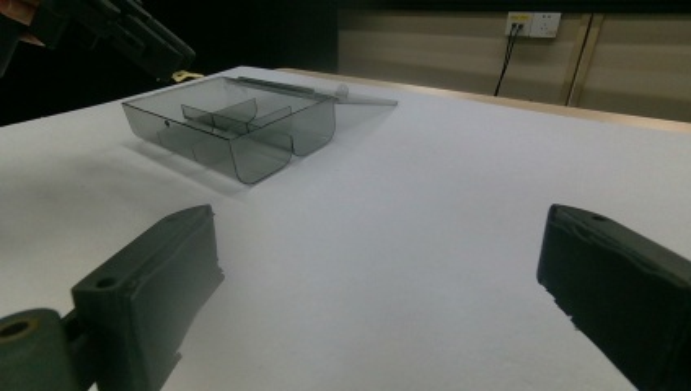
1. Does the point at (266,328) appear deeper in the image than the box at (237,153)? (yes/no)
no
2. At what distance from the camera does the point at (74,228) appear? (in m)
0.253 metres
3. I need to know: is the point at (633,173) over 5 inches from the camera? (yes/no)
yes
